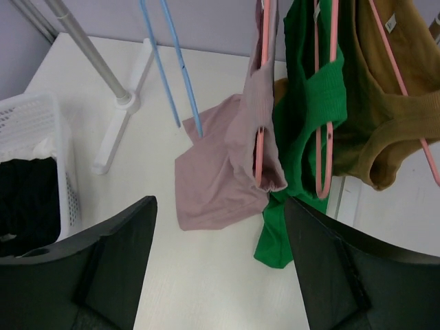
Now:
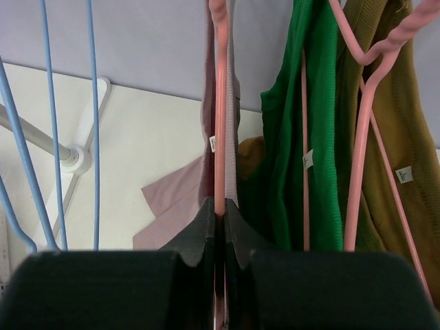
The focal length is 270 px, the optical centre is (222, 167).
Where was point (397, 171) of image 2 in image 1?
[385, 24]
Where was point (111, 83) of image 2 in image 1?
[156, 44]
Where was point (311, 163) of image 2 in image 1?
[319, 10]
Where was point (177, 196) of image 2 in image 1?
[212, 127]
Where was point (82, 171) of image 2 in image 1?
[133, 110]
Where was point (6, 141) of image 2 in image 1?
[72, 91]
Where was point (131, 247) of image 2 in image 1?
[173, 167]
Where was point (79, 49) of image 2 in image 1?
[134, 10]
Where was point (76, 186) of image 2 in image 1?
[128, 123]
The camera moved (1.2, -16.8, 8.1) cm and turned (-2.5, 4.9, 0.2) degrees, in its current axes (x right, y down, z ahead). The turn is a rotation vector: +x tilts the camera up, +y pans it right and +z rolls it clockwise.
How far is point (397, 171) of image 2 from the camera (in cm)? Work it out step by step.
Match in image 1: (385, 24)
Lens distortion: small
Without the rotation = (385, 24) rotated by (2.5, -4.9, -0.2) degrees = (358, 15)
Disparity in y = 15 - 171 = -156 px
Pixels from centre = 15 - 167 = -152 px
Depth = (focal length * move down - pixels from centre * move ahead) / disparity = (270 * (-16.8) - (-152) * 8.1) / (-156) = (-4536 - (-1231.2)) / (-156) = -3304.8 / (-156) = 21.2 cm
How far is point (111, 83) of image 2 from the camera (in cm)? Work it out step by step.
Match in image 1: (156, 44)
Lens distortion: small
Without the rotation = (156, 44) rotated by (2.5, -4.9, -0.2) degrees = (129, 26)
Disparity in y = 26 - 83 = -57 px
Pixels from centre = 26 - 167 = -141 px
Depth = (focal length * move down - pixels from centre * move ahead) / disparity = (270 * (-16.8) - (-141) * 8.1) / (-57) = (-4536 - (-1142.1)) / (-57) = -3393.9 / (-57) = 59.5 cm
